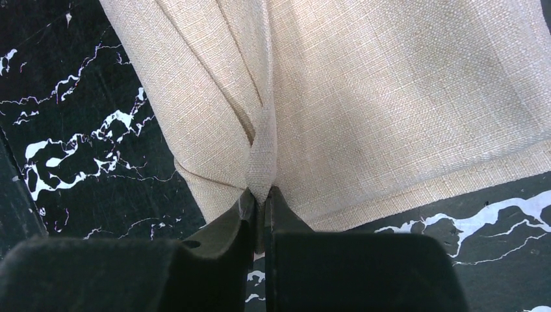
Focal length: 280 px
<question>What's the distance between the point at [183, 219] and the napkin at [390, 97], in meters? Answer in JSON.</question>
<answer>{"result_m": 0.139}</answer>
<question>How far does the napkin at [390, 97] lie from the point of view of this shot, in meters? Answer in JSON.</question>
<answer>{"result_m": 0.130}</answer>
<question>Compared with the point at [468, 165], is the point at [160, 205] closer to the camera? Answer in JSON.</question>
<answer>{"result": false}</answer>
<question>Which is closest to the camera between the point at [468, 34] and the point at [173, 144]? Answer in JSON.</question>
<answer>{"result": "point at [468, 34]"}</answer>
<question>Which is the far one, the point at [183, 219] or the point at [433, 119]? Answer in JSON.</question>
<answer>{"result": "point at [183, 219]"}</answer>
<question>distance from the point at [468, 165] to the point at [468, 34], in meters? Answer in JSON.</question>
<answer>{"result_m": 0.057}</answer>
